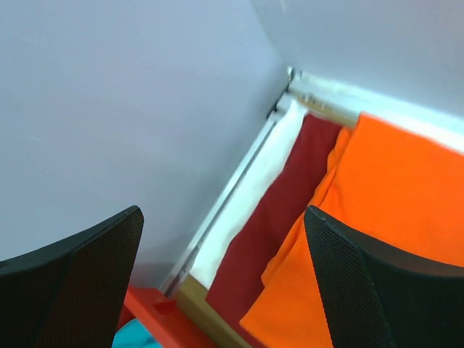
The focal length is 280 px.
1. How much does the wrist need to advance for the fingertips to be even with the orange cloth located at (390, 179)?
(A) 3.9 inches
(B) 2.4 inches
B
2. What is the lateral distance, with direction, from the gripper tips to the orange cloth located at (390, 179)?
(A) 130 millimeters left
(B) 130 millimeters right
B
